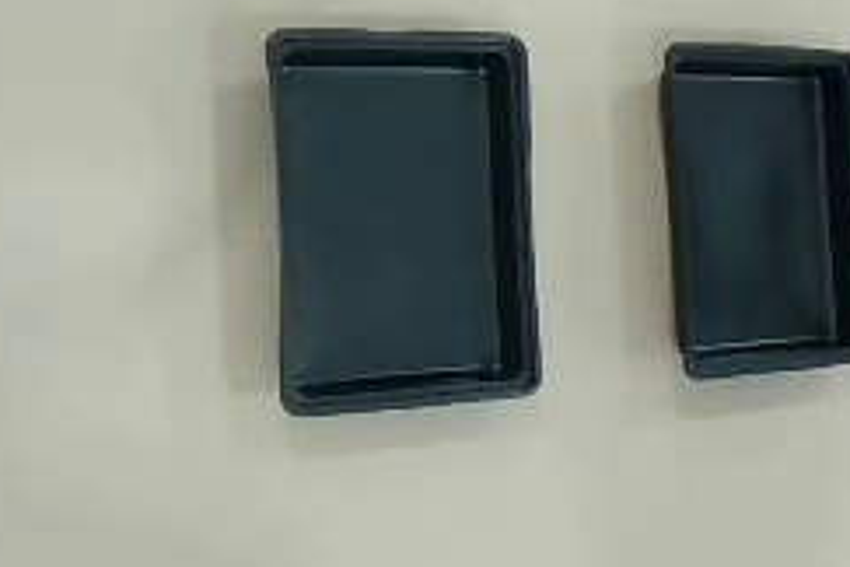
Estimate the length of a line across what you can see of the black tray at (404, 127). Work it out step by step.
Physical size ≈ 12.9 cm
Edge pixels: (281, 224), (529, 214)
Apparent size = √((529 - 281)² + (224 - 214)²) = 248 px
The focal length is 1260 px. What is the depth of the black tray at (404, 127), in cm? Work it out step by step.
Distance = focal length × physical size / apparent size = 1260 × 12.9 / 248 = 65.5 cm
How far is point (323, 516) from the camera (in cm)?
64.8
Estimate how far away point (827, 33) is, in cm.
76.0
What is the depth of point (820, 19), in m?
0.76
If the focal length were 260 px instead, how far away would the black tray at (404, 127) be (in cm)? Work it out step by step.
Distance = focal length × physical size / apparent size = 260 × 12.9 / 248 = 13.5 cm
